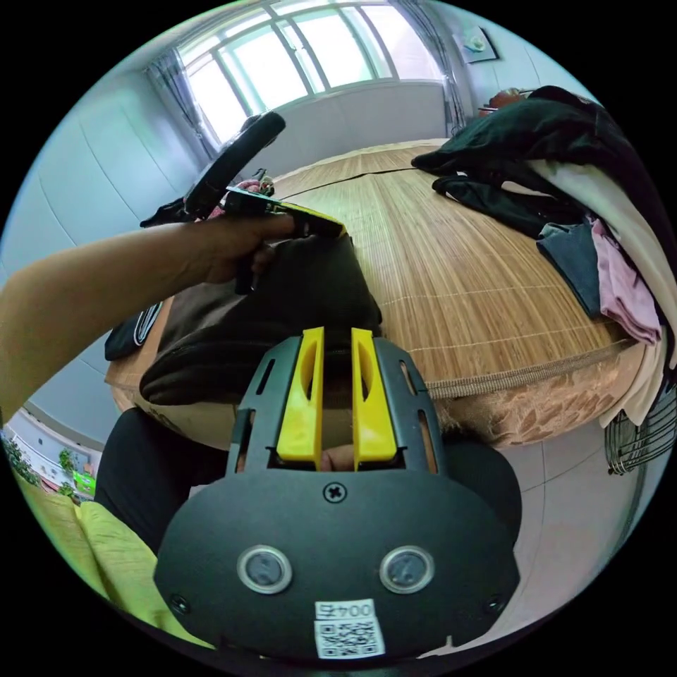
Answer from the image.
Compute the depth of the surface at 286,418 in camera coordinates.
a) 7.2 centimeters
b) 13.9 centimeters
a
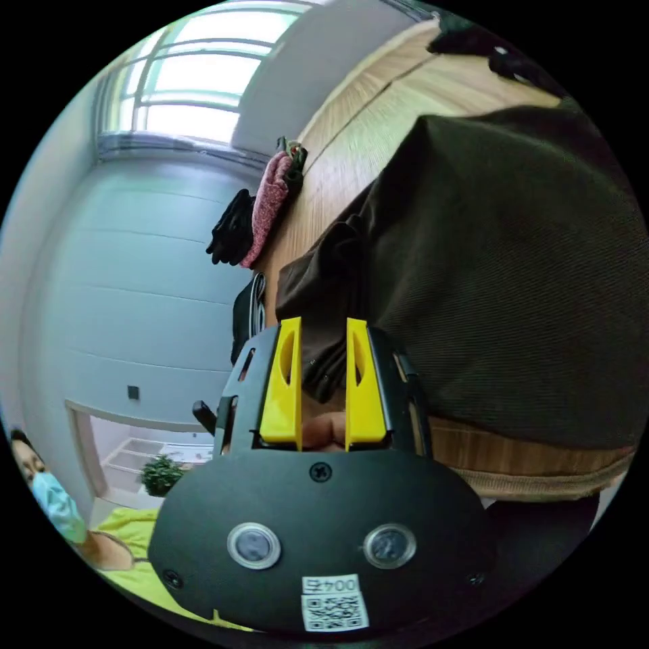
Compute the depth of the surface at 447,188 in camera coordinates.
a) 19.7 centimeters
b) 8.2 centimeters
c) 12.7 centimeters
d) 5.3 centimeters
c
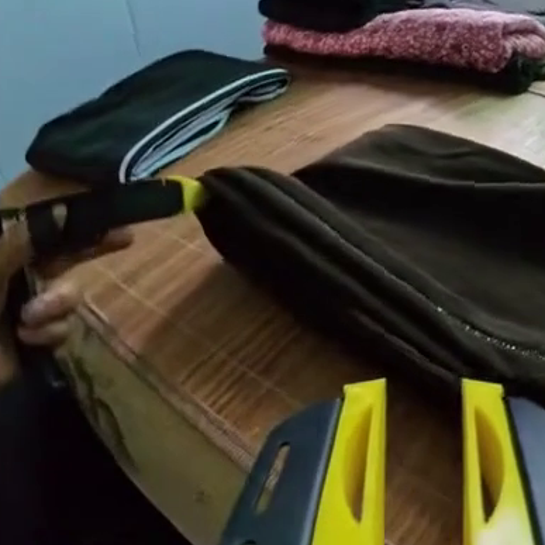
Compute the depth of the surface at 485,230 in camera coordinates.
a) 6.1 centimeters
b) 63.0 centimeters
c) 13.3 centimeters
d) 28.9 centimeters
d
